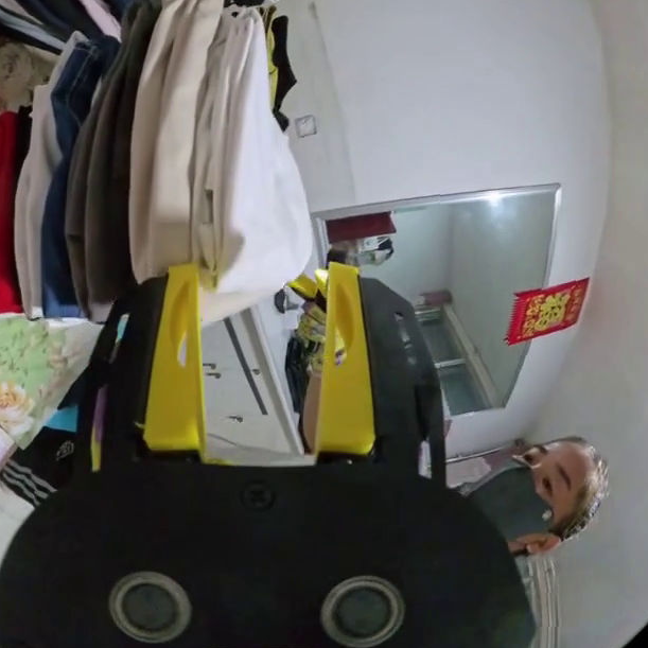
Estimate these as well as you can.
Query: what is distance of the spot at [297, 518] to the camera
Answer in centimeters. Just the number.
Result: 5.1
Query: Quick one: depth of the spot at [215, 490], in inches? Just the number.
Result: 2.0
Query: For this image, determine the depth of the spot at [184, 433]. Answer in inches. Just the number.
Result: 2.5
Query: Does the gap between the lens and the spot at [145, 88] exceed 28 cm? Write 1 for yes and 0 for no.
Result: 0
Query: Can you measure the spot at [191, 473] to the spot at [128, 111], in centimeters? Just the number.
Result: 22.4
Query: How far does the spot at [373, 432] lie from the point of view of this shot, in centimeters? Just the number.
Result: 7.2
